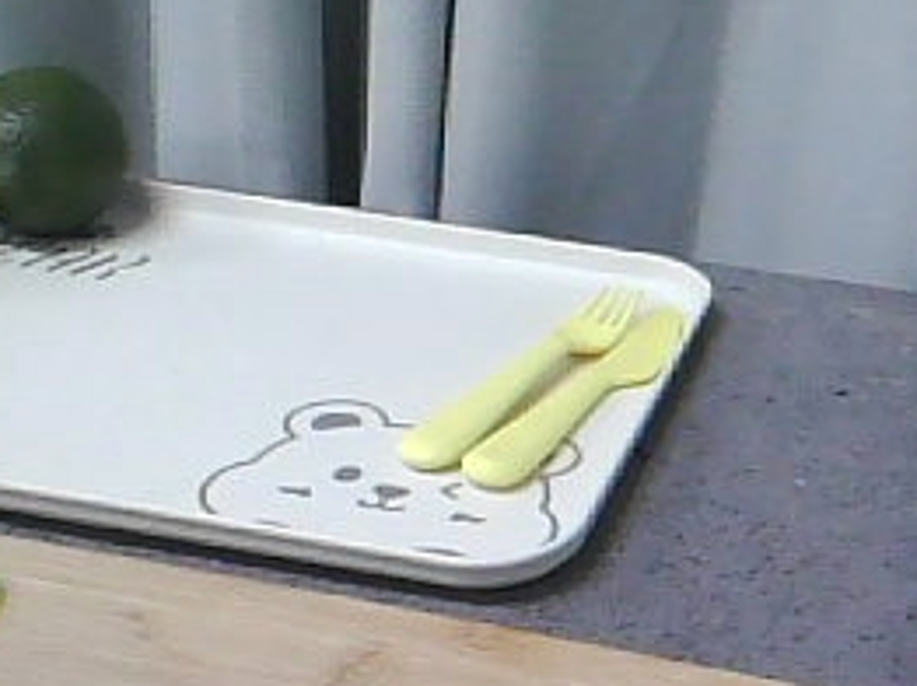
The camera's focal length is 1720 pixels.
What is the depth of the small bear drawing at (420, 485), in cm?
59.1
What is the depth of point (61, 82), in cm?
71.2
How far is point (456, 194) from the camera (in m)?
0.788
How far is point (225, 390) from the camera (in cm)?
61.0
